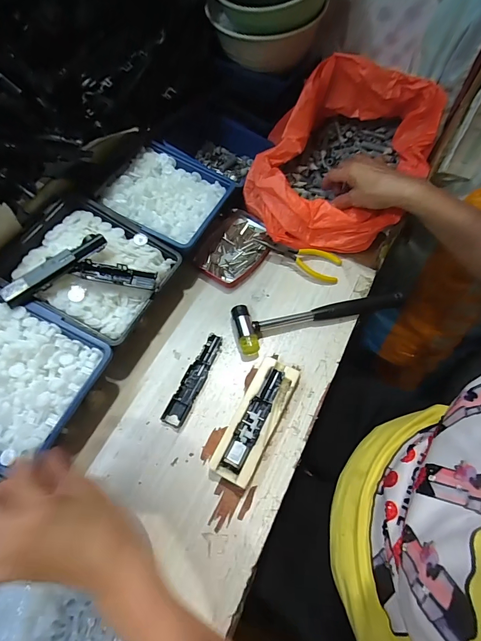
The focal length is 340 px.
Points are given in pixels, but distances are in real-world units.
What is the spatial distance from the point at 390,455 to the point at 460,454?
0.147 meters

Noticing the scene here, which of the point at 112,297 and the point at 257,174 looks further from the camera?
the point at 257,174

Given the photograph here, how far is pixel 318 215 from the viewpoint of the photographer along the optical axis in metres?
0.468

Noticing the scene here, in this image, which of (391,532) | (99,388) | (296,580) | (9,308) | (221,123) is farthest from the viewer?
(221,123)

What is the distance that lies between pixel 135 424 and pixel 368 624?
30.7 cm

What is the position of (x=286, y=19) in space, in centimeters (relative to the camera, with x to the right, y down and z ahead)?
(5.7, -36.9, 42.2)

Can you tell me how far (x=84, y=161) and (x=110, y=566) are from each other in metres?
0.413

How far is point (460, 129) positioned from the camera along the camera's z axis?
44.5 centimetres

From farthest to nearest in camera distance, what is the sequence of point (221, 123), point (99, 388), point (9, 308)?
point (221, 123), point (99, 388), point (9, 308)

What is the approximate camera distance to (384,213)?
0.471 m

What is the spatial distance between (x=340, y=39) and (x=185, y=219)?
0.344 meters

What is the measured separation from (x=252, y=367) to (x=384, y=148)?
0.404m

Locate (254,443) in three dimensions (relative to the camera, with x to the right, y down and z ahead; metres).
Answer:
(0.015, 0.127, 0.356)

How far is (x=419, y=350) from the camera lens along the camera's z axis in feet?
2.605

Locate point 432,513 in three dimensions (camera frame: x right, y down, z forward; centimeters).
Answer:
(14.2, 14.3, 25.5)

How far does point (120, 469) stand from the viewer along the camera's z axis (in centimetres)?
36.0

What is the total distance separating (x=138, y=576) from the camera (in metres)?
0.238

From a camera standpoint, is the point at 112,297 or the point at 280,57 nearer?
the point at 112,297

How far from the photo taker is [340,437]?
0.537 metres

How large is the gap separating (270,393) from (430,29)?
532 mm

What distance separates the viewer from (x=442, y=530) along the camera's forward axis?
23.9cm

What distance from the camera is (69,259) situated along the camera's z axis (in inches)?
14.61

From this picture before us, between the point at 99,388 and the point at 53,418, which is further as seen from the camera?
the point at 99,388
